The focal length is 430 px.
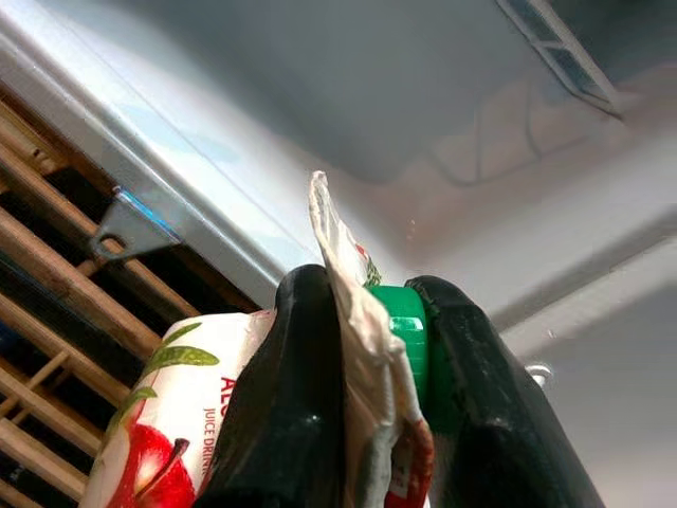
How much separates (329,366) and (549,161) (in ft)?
0.950

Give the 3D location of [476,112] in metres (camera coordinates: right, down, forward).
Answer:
(0.117, -0.115, 0.362)

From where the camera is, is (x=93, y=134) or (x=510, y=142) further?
(x=510, y=142)

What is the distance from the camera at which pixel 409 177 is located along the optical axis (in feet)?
1.294

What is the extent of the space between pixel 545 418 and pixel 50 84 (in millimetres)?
229

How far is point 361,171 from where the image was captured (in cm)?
38.5

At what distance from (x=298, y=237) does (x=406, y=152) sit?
187 mm

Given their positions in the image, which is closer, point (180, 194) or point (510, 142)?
point (180, 194)

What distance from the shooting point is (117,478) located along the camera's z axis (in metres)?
0.088

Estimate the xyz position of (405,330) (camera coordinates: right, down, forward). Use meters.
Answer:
(0.012, 0.014, 0.074)

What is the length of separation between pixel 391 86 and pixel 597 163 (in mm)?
181

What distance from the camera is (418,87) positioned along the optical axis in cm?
36.6

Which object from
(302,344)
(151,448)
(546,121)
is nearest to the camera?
(302,344)

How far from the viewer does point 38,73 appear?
0.191 metres

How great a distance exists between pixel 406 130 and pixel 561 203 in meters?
0.165

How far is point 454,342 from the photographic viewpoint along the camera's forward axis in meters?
0.067

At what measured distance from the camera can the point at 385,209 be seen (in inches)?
15.07

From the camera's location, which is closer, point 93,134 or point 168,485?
point 168,485

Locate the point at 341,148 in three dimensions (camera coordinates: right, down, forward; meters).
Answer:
(0.003, -0.089, 0.382)

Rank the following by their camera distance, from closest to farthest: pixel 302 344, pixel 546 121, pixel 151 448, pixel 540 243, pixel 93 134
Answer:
pixel 302 344, pixel 151 448, pixel 93 134, pixel 540 243, pixel 546 121

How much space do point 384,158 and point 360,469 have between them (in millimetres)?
352

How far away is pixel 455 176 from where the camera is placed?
1.252 ft

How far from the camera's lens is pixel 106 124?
0.197 m
